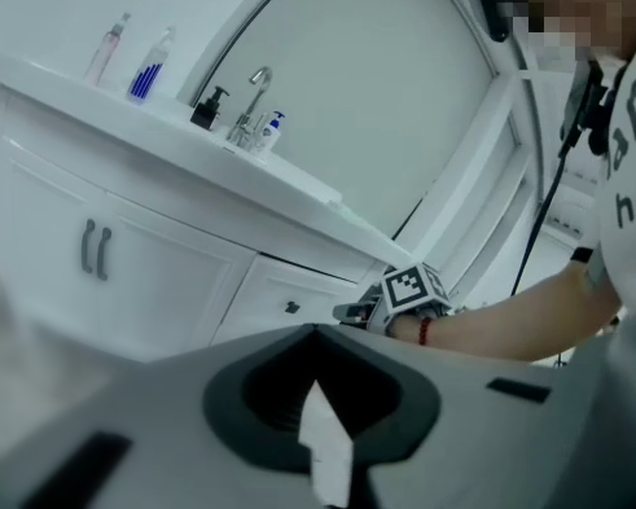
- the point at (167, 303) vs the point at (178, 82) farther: point at (178, 82)
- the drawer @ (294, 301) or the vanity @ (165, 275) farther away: drawer
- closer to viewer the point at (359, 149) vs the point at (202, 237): point at (202, 237)
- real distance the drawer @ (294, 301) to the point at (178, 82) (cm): 80.6
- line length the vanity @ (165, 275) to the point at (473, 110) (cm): 212.6
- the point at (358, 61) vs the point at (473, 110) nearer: point at (358, 61)
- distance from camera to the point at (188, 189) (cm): 26.4
